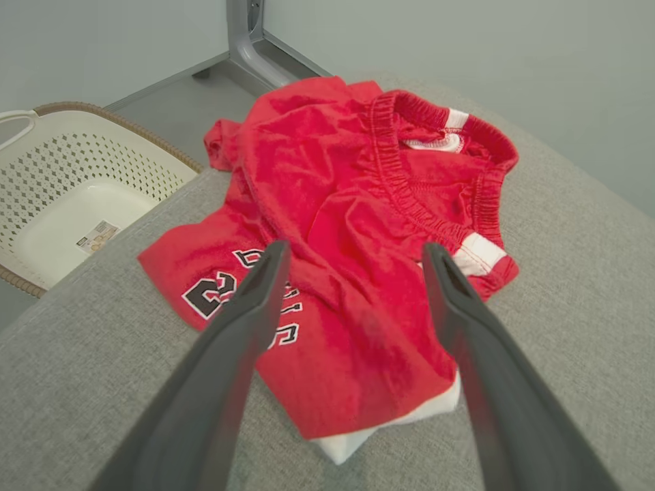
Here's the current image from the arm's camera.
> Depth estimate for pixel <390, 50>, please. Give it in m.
0.633
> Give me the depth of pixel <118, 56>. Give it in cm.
51.8
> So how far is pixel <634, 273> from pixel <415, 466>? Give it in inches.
9.0
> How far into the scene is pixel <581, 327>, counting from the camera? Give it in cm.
20.4
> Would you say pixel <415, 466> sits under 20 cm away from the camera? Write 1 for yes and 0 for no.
1
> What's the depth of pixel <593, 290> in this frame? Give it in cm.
22.2
